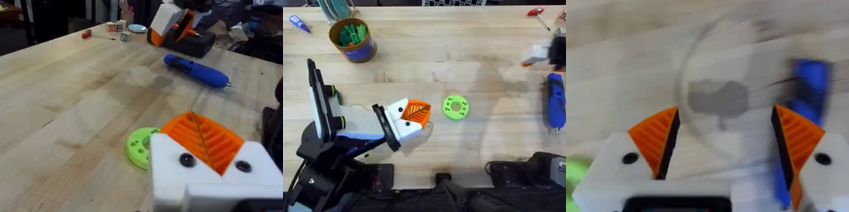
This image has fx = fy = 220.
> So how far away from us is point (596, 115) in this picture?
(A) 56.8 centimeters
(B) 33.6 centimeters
(B) 33.6 centimeters
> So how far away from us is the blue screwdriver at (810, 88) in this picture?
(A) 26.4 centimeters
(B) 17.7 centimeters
(A) 26.4 centimeters
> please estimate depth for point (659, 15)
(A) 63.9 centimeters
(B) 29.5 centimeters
(B) 29.5 centimeters
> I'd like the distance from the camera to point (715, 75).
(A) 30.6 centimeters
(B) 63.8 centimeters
(A) 30.6 centimeters
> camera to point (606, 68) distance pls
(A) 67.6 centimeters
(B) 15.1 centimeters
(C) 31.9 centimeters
(C) 31.9 centimeters
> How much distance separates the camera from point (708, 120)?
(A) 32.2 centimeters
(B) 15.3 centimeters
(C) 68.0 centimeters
(A) 32.2 centimeters
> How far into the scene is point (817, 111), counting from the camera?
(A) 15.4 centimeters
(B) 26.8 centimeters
(B) 26.8 centimeters
